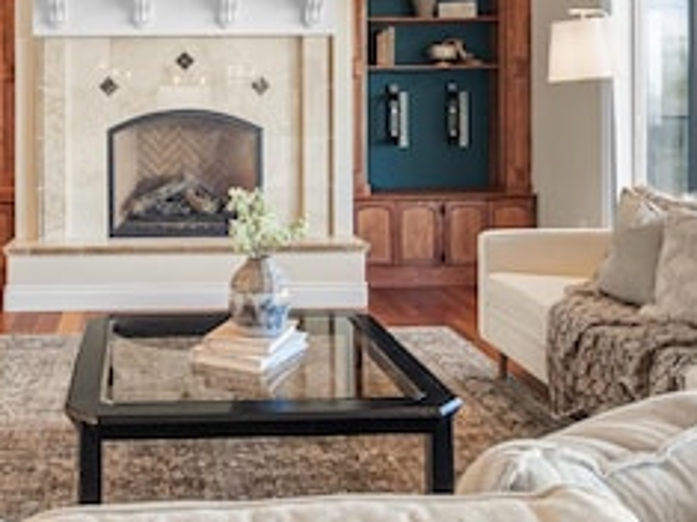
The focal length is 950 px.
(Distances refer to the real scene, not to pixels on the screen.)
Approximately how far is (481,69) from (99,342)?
13.7 ft

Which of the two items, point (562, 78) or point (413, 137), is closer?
point (562, 78)

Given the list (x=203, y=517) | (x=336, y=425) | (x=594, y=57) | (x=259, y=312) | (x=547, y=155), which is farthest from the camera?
(x=547, y=155)

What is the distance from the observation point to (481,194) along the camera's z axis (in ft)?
21.0

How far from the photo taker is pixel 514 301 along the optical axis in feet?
13.5

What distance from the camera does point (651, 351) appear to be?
10.6 ft

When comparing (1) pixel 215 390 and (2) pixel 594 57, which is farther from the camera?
(2) pixel 594 57

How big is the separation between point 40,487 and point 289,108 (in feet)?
11.2

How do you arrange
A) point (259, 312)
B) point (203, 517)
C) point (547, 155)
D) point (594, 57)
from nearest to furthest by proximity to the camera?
point (203, 517)
point (259, 312)
point (594, 57)
point (547, 155)

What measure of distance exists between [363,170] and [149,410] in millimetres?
4016

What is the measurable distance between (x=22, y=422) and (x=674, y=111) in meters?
3.57

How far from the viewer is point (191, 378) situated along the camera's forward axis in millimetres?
2850

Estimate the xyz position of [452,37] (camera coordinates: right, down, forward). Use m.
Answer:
(0.70, -1.56, 6.63)

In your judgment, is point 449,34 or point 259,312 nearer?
point 259,312

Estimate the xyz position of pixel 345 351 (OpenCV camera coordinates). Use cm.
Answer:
(-3, 28, 322)

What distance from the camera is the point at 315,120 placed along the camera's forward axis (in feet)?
19.5

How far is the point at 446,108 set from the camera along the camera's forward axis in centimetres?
664

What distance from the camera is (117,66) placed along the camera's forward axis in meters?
5.65

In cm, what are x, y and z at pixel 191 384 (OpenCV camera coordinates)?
(-46, 35, 279)

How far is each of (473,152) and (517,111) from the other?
468mm

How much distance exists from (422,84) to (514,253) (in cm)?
249

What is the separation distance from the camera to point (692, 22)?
4.85 metres

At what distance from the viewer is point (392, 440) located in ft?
11.9
